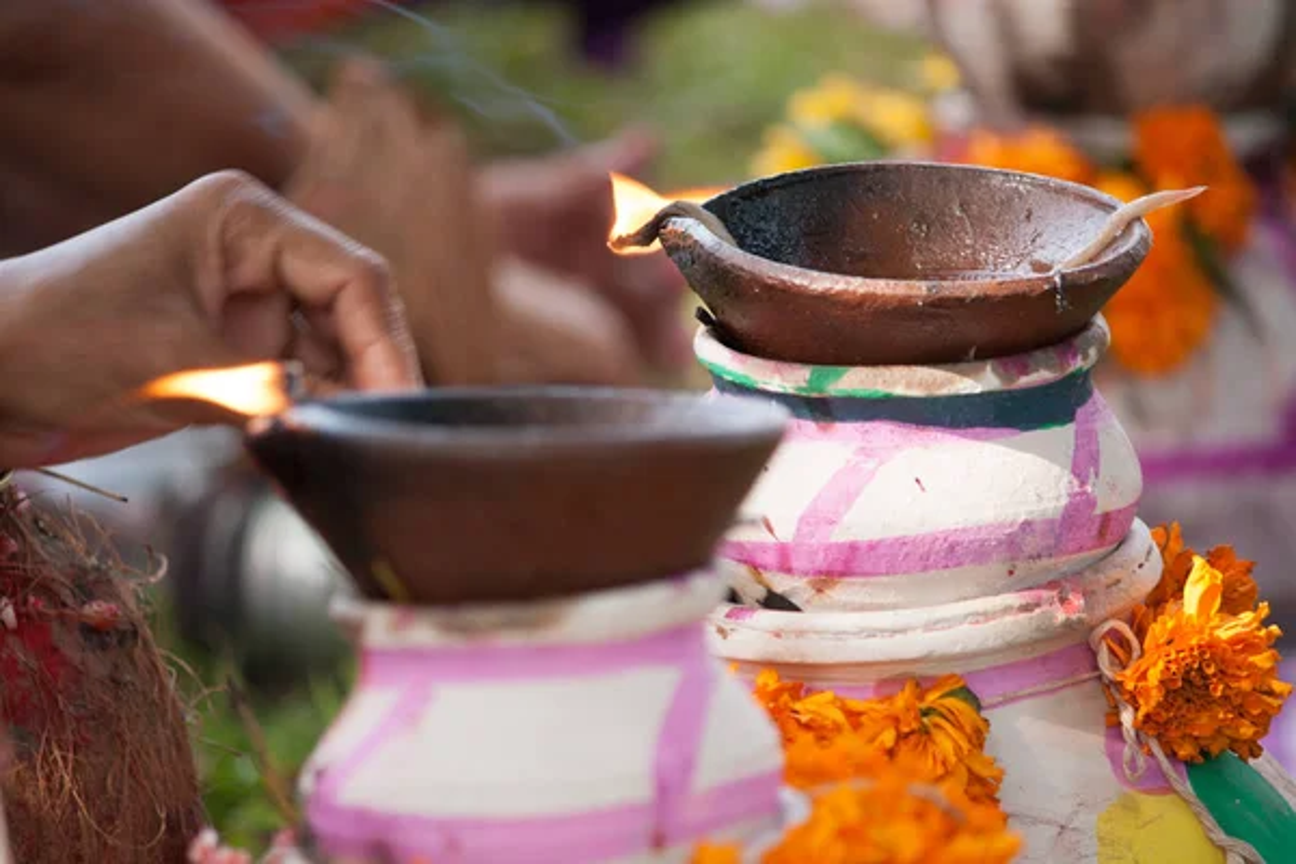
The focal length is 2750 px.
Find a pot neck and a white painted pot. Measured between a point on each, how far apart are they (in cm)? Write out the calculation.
Pot neck: pixel (901, 376), depth ≈ 79.3 cm
White painted pot: pixel (929, 480), depth ≈ 78.9 cm
Gap across the image ≈ 3.1 cm
Depth gap = 79.3 − 78.9 = 0.4 cm
Total distance = √(gap across the image² + depth gap²) = √(3.1² + 0.4²) = 3.1 cm
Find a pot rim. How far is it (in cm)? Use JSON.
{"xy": [538, 435], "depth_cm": 63.7}
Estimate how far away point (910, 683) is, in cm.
78.6
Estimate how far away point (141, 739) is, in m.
0.85
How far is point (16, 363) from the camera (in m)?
0.77
